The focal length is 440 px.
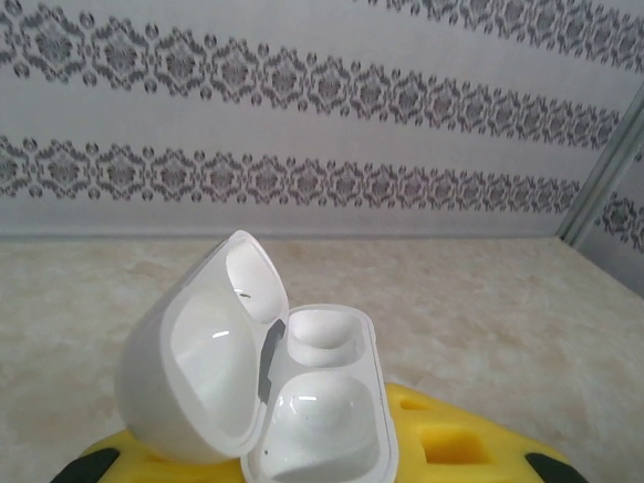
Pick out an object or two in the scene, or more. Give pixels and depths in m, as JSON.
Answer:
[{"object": "white charging case", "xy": [323, 420], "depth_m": 0.070}]

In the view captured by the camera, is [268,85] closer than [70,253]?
No

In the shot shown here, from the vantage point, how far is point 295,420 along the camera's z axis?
0.069 metres

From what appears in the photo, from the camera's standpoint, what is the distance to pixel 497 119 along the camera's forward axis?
0.672 metres

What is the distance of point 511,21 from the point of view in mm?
589

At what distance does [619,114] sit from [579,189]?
14.6 centimetres

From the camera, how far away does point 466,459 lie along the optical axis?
7.0cm

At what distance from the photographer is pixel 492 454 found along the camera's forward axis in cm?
6.3

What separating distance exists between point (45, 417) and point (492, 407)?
15.37 inches

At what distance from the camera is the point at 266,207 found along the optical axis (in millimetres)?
610

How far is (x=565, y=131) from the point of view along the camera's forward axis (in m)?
0.738

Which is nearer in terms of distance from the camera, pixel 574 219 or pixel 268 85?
pixel 268 85

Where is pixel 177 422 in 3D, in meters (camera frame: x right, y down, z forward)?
(-0.018, 0.023, 0.054)

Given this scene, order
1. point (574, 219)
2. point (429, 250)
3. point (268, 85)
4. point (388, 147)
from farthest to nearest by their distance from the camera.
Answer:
point (574, 219) > point (429, 250) > point (388, 147) > point (268, 85)

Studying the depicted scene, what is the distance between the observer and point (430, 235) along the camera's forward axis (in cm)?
75.7

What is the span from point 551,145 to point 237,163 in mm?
538

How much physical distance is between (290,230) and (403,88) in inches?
9.96

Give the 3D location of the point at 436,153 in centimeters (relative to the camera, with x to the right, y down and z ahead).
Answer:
(17.4, -13.4, 66.6)
